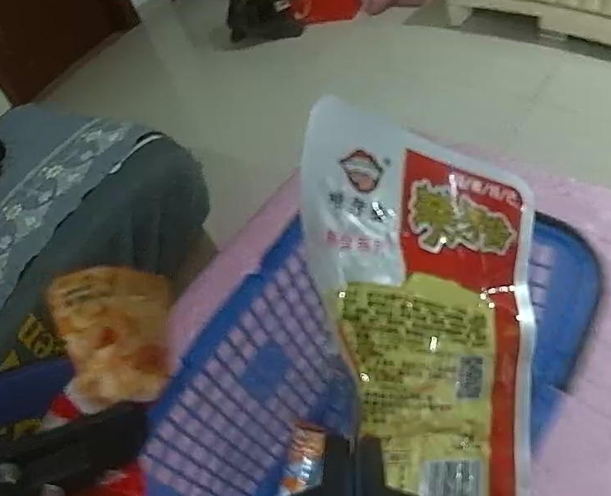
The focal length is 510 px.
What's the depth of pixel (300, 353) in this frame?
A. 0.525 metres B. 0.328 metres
B. 0.328 metres
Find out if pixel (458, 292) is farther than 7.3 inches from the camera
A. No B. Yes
A. No
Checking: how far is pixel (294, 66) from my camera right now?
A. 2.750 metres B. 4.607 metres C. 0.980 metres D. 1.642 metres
D. 1.642 metres
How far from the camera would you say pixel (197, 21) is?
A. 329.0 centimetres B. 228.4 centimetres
B. 228.4 centimetres
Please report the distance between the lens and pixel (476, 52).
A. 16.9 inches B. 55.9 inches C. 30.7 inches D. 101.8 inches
B. 55.9 inches
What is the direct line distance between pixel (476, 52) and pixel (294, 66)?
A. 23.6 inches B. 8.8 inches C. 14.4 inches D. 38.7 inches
A. 23.6 inches
